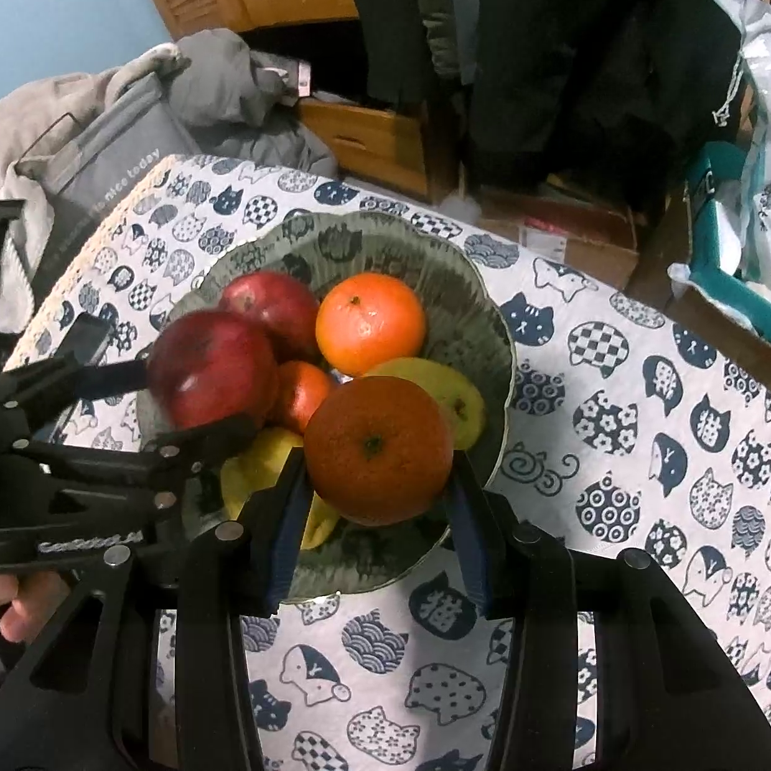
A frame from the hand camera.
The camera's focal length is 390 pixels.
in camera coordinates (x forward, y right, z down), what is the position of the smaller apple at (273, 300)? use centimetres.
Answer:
[22.8, -6.3, -4.0]
